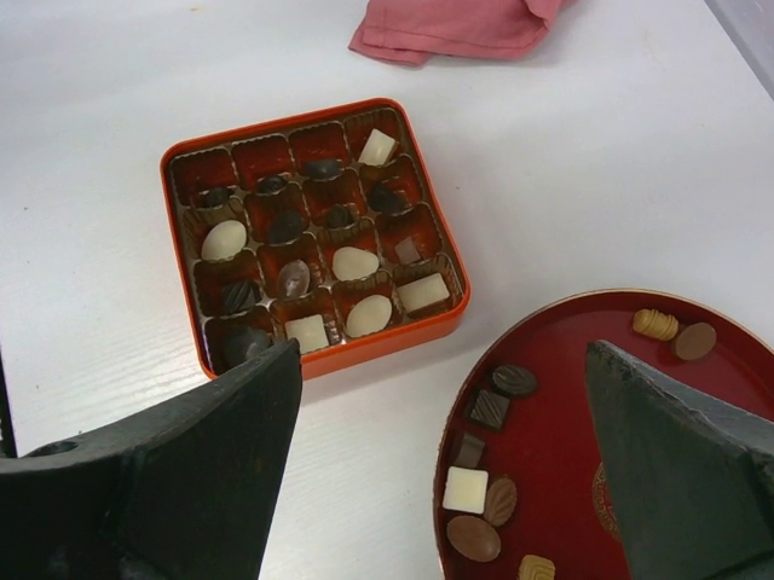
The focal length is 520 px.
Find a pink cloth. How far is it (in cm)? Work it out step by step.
Location: (413, 29)
Endpoints: (356, 32), (548, 32)
Apparent span = 548 − 356 = 192 px
Real span ≈ 17.6 cm
Distance from the camera = focal length × real span ÷ apparent span = 520 × 17.6 ÷ 192 = 47.7 cm
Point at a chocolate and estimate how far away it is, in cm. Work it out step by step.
Location: (473, 537)
Endpoints: (449, 522), (497, 554)
Apparent span = √((497 − 449)² + (554 − 522)²) = 58 px
Real span ≈ 3.7 cm
Distance from the camera = focal length × real span ÷ apparent span = 520 × 3.7 ÷ 58 = 33.2 cm
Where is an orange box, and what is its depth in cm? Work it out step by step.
Location: (217, 166)
Endpoints: (182, 275), (440, 213)
Apparent span = √((440 − 182)² + (275 − 213)²) = 265 px
Real span ≈ 18.1 cm
Distance from the camera = focal length × real span ÷ apparent span = 520 × 18.1 ÷ 265 = 35.5 cm
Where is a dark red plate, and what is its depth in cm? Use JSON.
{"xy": [544, 452], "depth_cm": 37.7}
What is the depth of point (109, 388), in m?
0.368
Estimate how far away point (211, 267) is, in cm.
36.5
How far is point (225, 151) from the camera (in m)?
0.384
